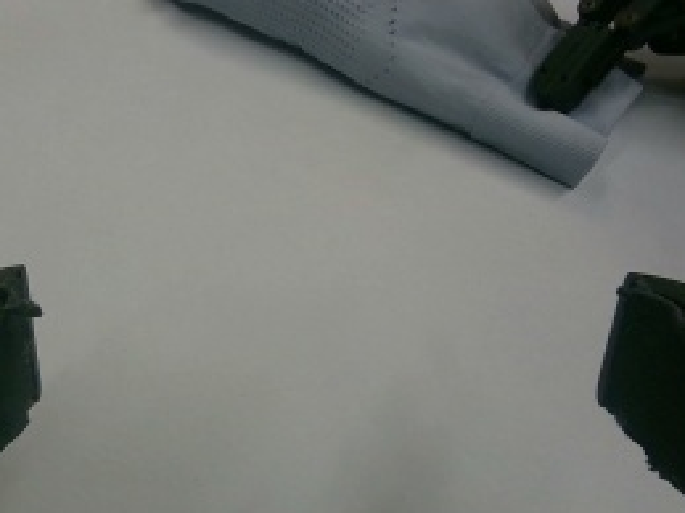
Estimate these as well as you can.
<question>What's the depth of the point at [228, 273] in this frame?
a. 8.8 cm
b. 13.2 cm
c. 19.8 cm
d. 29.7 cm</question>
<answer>c. 19.8 cm</answer>
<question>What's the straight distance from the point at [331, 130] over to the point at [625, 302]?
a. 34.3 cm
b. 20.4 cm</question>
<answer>b. 20.4 cm</answer>
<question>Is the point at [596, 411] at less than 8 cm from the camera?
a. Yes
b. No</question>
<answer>b. No</answer>
